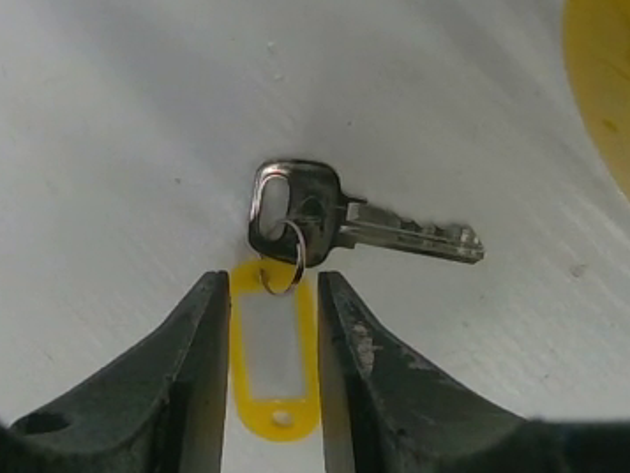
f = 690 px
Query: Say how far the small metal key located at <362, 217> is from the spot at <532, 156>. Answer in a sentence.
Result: From the small metal key located at <362, 217> to the spot at <532, 156> it is 3.8 centimeters.
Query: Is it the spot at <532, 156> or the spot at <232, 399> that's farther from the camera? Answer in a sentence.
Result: When the spot at <532, 156> and the spot at <232, 399> are compared by camera distance, the farther is the spot at <232, 399>.
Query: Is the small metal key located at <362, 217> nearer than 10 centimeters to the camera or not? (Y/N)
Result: N
